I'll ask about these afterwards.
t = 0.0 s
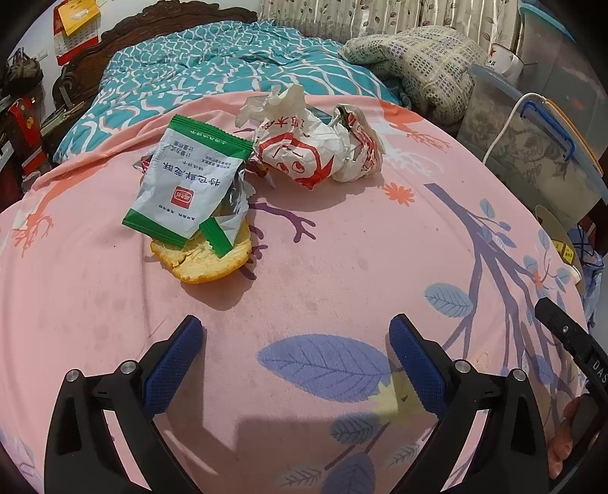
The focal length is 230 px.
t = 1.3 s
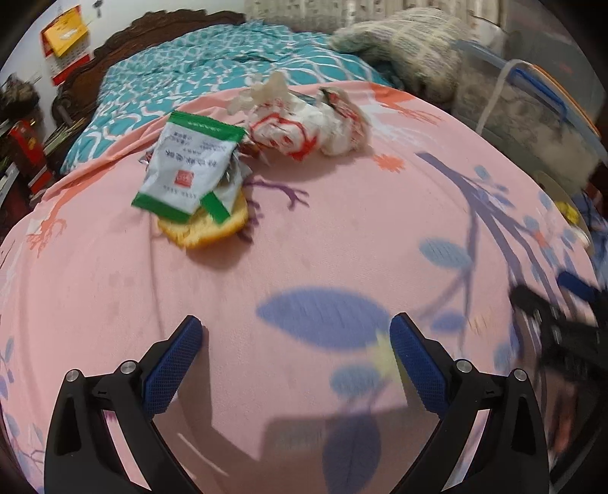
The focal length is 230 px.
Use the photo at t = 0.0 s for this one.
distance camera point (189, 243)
13.3 cm
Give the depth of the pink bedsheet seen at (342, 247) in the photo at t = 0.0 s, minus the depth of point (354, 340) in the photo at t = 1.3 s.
4.5 cm
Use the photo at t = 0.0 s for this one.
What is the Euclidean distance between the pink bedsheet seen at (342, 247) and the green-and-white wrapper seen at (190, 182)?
11.0 cm
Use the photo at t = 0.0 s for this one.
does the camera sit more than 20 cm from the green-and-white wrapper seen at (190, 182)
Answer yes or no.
no
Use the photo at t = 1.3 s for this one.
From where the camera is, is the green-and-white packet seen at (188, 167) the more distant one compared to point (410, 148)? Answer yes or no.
no
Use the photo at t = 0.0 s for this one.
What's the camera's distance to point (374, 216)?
17.9 cm
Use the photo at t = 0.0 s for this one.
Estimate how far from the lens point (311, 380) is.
10.5 cm
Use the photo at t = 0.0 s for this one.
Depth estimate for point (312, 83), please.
40.4 cm
